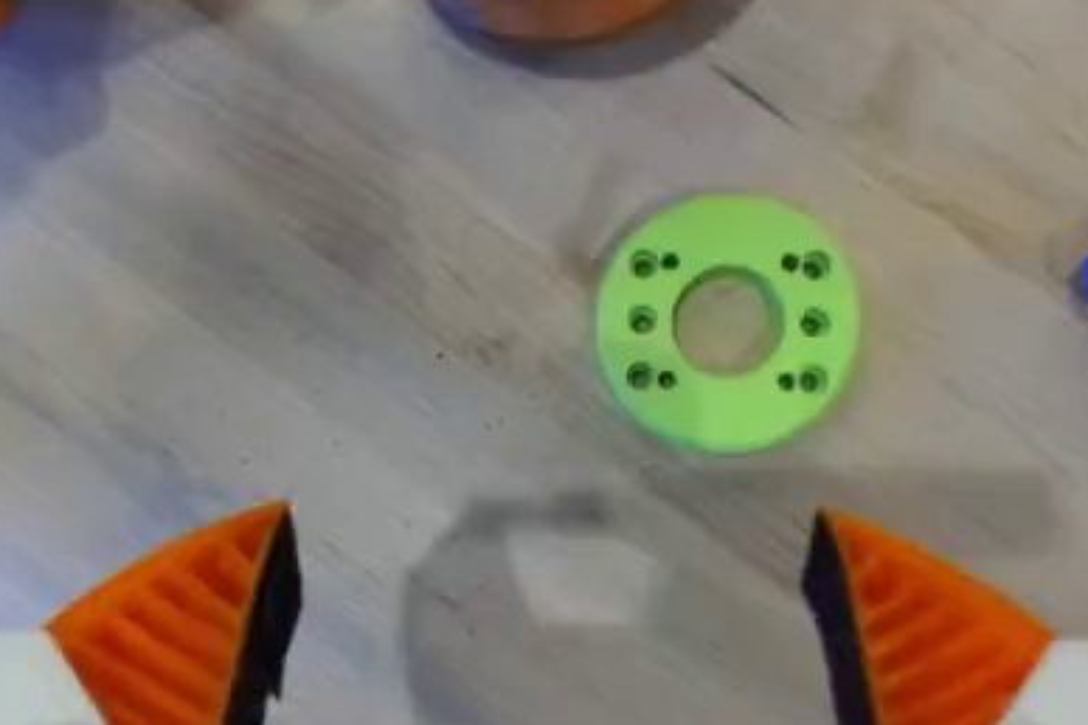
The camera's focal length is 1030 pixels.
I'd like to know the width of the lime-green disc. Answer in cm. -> 8.8 centimetres or so.
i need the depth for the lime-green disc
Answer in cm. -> I'd estimate 36.3 centimetres.
